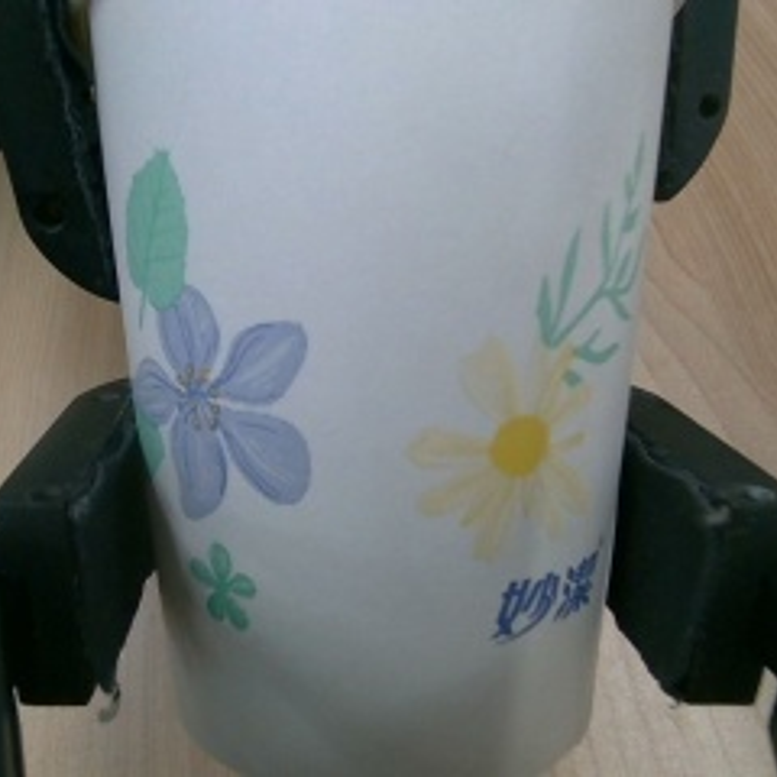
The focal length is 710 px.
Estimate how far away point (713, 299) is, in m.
0.202
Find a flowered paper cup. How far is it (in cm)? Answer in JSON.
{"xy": [383, 157], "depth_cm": 5.0}
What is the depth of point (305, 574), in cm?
6.0
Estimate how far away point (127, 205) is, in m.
0.061
